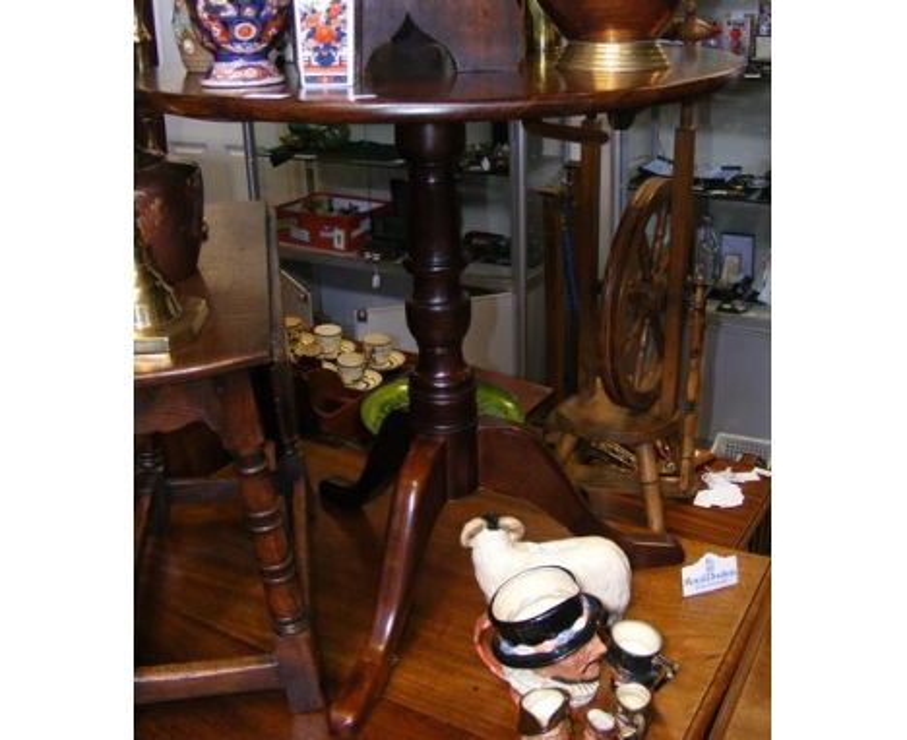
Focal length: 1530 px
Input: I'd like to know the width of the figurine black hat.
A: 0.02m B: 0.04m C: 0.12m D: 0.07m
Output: C
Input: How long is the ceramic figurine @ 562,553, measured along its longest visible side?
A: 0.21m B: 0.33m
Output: A
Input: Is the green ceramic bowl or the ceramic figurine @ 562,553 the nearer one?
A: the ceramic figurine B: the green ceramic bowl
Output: A
